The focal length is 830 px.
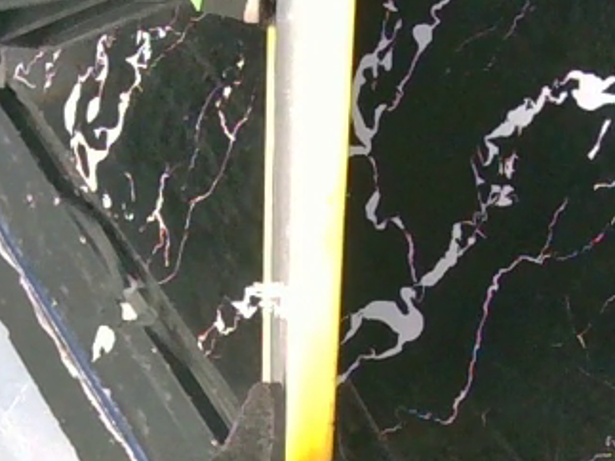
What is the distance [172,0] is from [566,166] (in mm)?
123

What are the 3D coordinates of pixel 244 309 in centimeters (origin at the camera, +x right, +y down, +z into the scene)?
(-2.5, 3.2, 33.5)

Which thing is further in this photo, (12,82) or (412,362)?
(12,82)

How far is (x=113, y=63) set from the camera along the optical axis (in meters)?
0.367

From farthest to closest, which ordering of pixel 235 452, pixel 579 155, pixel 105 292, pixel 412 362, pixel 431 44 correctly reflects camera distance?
pixel 105 292 > pixel 412 362 > pixel 431 44 > pixel 579 155 > pixel 235 452

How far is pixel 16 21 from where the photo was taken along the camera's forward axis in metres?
0.249

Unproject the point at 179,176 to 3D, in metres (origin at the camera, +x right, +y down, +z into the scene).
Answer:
(-0.053, -0.022, 0.349)

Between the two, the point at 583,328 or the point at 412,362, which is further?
the point at 412,362

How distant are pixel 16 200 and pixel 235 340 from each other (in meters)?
0.190

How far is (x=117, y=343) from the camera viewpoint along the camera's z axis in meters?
0.418

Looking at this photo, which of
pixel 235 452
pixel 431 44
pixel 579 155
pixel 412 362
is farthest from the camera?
pixel 412 362

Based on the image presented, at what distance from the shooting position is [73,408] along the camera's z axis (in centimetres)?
45.9

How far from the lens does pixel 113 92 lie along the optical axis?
372mm

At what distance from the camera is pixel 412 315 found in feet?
0.895

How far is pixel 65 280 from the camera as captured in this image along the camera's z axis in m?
0.442

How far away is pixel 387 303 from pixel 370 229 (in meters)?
0.026

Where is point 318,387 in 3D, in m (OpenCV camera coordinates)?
(0.001, 0.020, 0.102)

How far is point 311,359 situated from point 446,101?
162 millimetres

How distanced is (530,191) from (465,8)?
0.180 feet

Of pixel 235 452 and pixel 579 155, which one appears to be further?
pixel 579 155

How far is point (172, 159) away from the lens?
351 mm

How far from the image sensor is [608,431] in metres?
0.228

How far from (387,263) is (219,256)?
0.292ft
